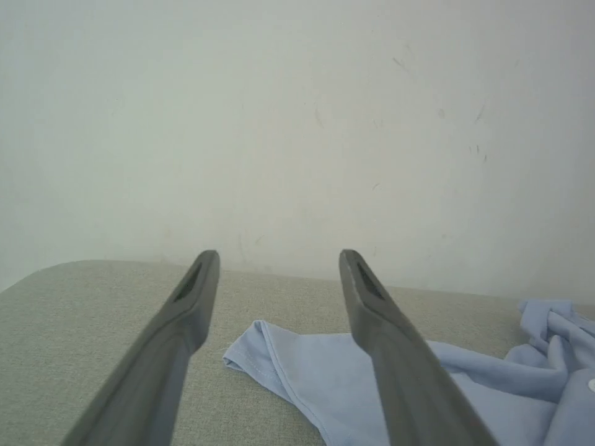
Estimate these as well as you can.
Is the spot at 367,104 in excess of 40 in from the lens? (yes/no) no
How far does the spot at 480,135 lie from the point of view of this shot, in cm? about 51.7 cm
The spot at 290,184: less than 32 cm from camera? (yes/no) no
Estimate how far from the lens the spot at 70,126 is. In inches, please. about 20.1 in
